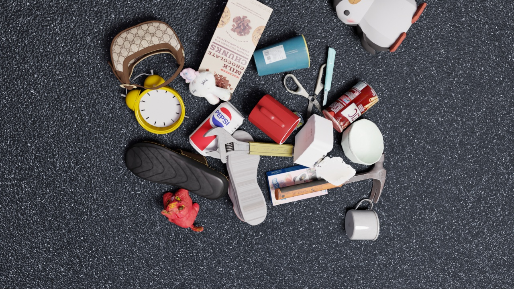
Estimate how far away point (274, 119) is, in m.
0.825
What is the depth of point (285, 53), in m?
0.824
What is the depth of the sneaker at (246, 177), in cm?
93.6
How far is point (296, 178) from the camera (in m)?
0.967
